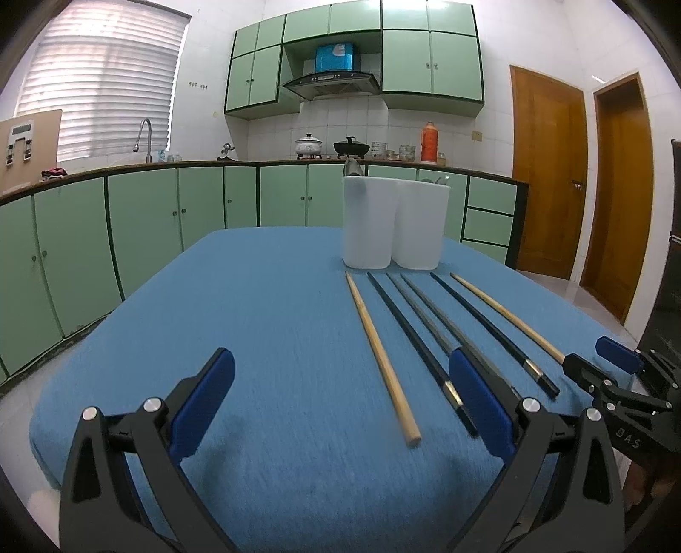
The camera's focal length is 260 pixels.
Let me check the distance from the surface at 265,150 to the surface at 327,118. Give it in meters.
Looks like 0.77 meters.
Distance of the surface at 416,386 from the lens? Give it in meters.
It's 0.15 meters away.
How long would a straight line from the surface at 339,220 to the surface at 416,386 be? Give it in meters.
Estimated: 1.90 meters.
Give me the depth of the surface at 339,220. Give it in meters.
The surface at 339,220 sits about 1.98 meters away.
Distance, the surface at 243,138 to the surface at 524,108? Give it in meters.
About 2.90 meters apart.
